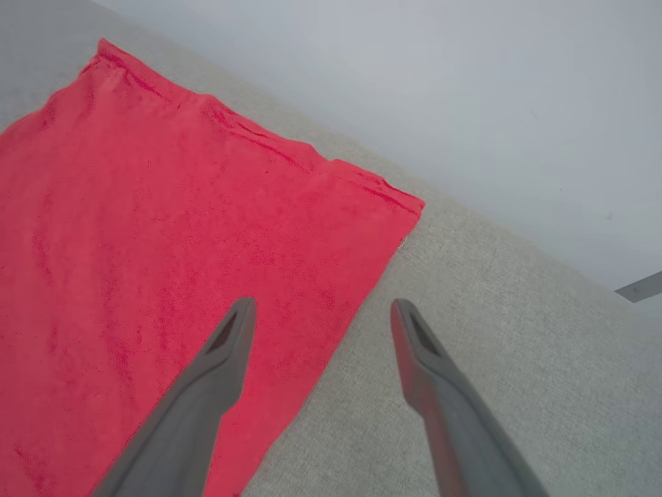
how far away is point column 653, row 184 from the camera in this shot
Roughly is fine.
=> Maybe 37 cm.
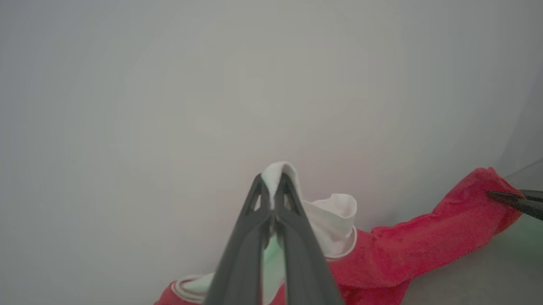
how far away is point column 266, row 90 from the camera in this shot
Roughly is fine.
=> Maybe 24 cm.
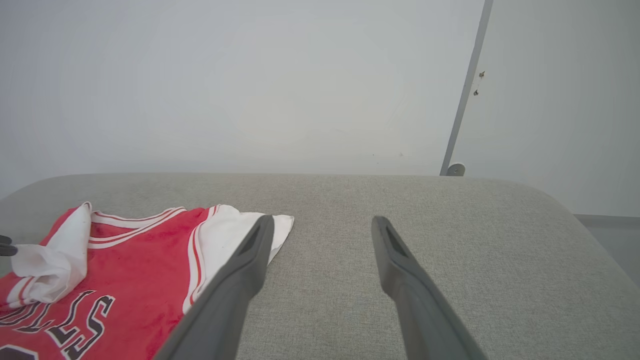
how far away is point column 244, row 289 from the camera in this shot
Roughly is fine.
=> Maybe 8 cm.
